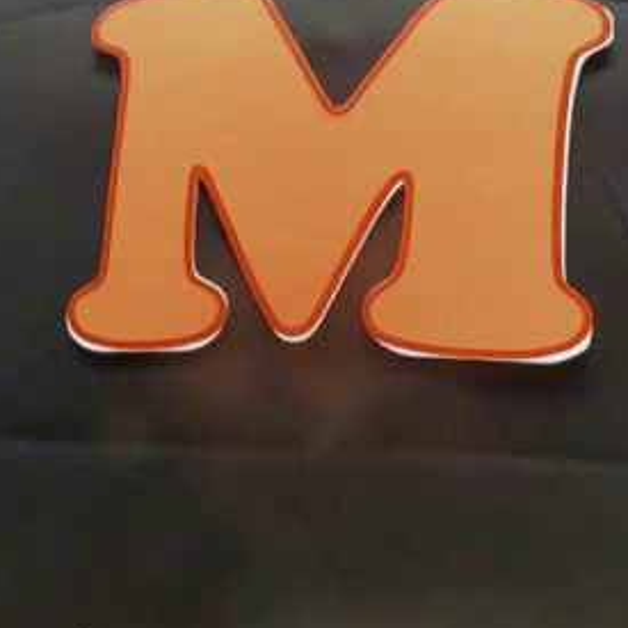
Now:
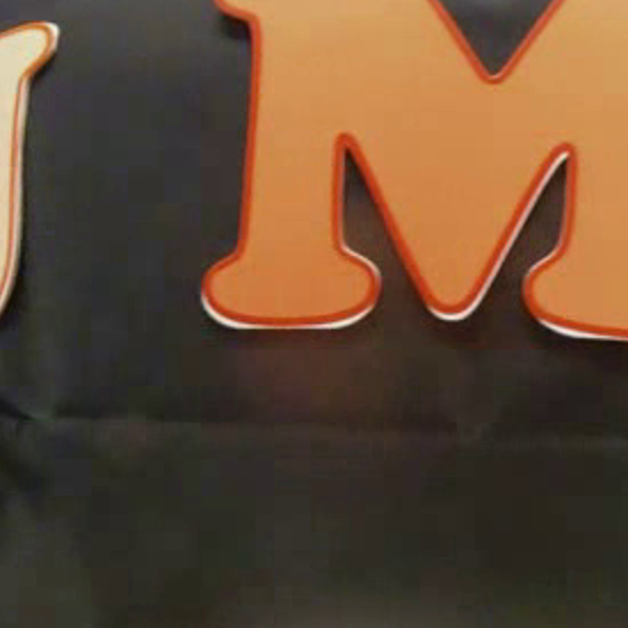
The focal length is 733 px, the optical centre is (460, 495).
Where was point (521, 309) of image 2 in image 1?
[361, 330]
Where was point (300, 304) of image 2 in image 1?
[154, 329]
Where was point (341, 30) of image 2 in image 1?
[200, 66]
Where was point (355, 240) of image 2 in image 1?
[205, 267]
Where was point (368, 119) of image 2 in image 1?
[221, 151]
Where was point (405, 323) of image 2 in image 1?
[254, 344]
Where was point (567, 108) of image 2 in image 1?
[406, 137]
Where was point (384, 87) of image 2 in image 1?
[237, 120]
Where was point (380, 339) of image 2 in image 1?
[231, 360]
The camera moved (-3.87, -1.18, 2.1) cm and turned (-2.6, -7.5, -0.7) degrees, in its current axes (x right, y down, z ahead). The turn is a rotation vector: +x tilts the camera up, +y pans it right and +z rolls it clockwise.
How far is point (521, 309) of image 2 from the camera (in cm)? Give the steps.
Same point in image 1: (361, 330)
Lens distortion: too large to triangulate
Estimated depth ≈ 41.1 cm
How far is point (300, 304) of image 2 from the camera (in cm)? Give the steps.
Same point in image 1: (154, 329)
Lens distortion: too large to triangulate
Estimated depth ≈ 42.3 cm
